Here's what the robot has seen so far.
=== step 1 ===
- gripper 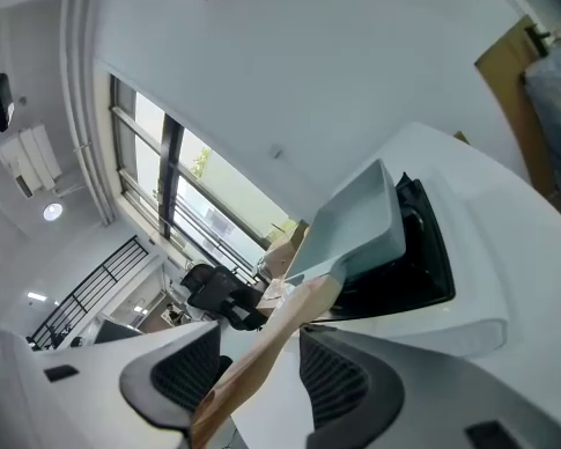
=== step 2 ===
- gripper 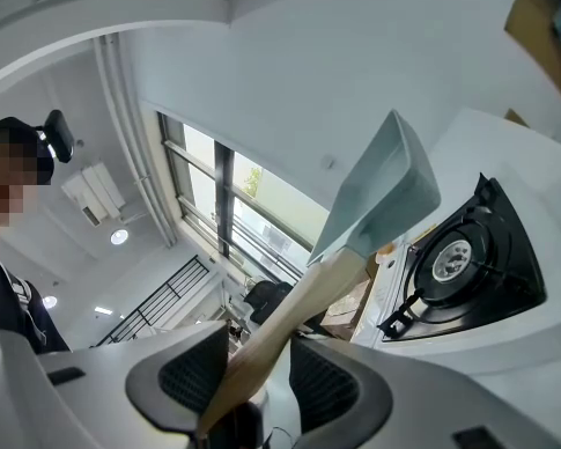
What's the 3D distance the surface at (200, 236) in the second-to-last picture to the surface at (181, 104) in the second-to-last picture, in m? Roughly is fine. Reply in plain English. Best guess: 2.5m.
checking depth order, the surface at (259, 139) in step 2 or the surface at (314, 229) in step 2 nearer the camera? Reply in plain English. The surface at (259, 139) in step 2 is closer to the camera.
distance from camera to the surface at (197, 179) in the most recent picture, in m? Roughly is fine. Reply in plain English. Roughly 3.3m from the viewpoint.
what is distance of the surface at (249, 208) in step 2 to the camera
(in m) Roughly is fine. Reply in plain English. It's about 2.8m away.
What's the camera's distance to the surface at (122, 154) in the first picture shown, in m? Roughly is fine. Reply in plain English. Close to 2.9m.
